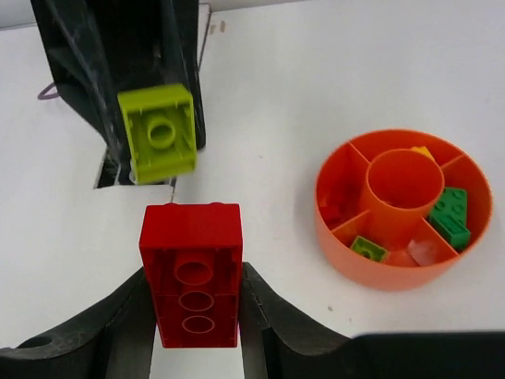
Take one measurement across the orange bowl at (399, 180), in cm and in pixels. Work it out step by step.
Real size ~ 15.7 cm
Edge pixels: (403, 129), (403, 289)
Apparent size = 289 - 129 = 160 px
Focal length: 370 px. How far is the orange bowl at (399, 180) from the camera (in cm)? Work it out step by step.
Distance from the camera = focal length * real size / apparent size = 370 * 15.7 / 160 = 36.3 cm
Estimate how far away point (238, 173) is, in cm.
49.5
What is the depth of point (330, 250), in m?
0.36
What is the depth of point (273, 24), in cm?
60.9
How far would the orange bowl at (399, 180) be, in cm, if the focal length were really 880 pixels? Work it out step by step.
Distance from the camera = focal length * real size / apparent size = 880 * 15.7 / 160 = 86.3 cm
